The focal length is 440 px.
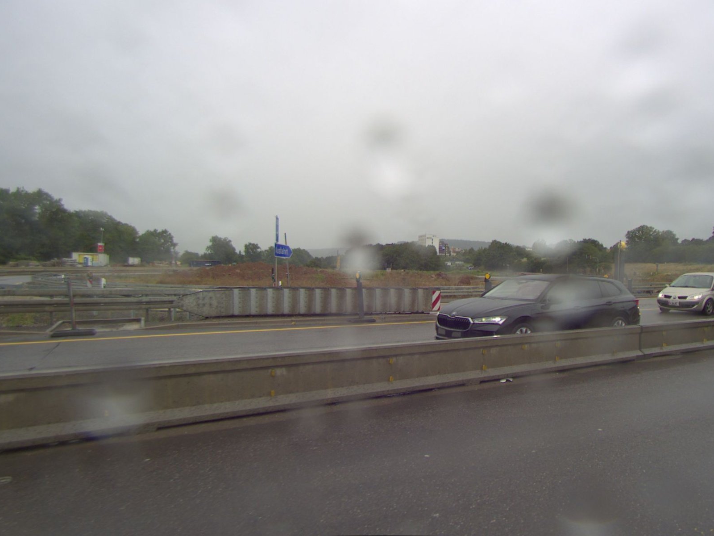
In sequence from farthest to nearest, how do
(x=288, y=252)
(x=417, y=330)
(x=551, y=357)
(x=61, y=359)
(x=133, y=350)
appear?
(x=288, y=252), (x=417, y=330), (x=61, y=359), (x=133, y=350), (x=551, y=357)

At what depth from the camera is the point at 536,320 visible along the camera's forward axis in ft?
24.5

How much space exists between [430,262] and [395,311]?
224 cm

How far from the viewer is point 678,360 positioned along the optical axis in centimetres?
771

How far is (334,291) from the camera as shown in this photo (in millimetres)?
14575

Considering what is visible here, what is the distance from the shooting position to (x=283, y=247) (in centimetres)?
1730

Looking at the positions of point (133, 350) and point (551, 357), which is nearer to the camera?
point (551, 357)

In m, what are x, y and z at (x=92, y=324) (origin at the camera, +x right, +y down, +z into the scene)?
(-7.15, 1.46, 12.42)

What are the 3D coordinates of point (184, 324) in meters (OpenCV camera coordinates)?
(-4.44, 1.39, 11.68)

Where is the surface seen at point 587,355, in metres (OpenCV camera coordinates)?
(4.03, 1.47, 7.42)

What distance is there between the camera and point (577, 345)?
272 inches

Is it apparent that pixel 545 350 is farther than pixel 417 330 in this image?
No

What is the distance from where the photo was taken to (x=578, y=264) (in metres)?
36.0

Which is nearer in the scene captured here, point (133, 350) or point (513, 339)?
point (513, 339)

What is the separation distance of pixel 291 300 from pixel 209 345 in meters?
5.70

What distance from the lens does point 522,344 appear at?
627 cm

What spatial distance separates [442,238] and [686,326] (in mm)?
8094

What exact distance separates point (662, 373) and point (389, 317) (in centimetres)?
860

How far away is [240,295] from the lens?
13.9 meters

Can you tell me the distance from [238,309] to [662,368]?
440 inches

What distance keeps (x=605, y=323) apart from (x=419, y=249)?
341 inches

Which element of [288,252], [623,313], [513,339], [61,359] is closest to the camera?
[513,339]

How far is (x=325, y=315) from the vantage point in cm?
1333
